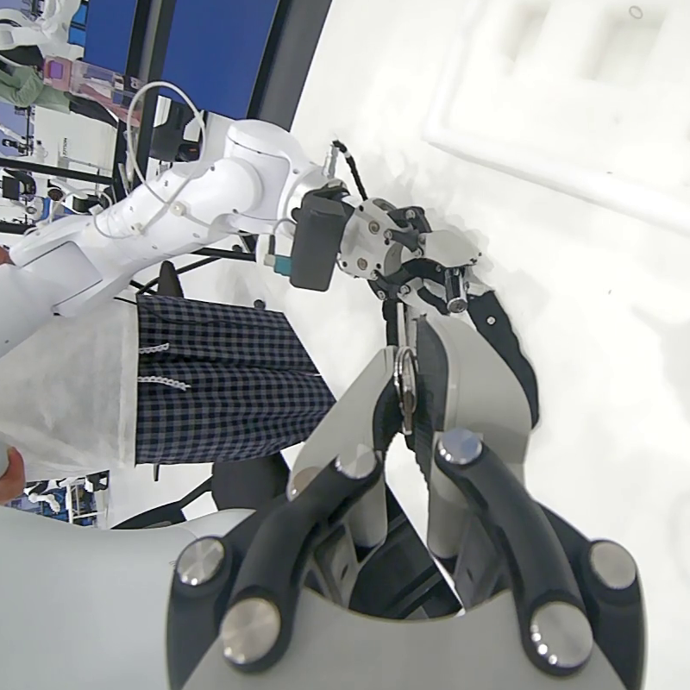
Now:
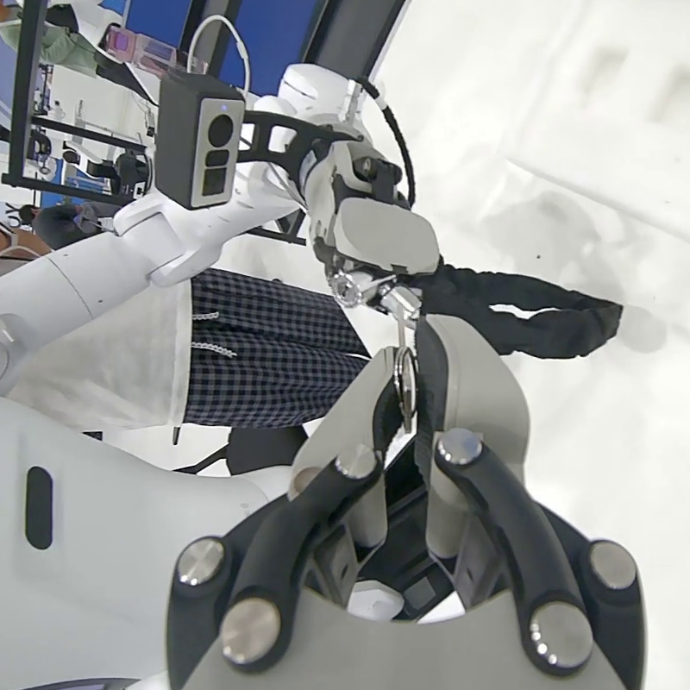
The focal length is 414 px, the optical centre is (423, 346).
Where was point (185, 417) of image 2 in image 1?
[138, 458]
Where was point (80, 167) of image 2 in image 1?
[66, 204]
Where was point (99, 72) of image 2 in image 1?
[72, 108]
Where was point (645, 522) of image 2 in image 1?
hidden
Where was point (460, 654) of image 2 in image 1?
on the gripper
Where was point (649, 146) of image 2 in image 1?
[585, 108]
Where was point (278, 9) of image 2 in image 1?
[235, 27]
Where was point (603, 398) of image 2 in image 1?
[562, 414]
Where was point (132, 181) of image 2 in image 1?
hidden
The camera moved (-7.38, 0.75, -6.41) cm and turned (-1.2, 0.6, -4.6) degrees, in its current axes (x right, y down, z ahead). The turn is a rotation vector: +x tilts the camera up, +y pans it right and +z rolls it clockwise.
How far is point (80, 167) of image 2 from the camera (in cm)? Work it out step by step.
Match in image 1: (66, 204)
Lens distortion: too large to triangulate
Depth by eye ≈ 431.5 cm
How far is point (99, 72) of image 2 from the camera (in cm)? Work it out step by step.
Match in image 1: (72, 108)
Lens distortion: too large to triangulate
Depth by eye ≈ 263.8 cm
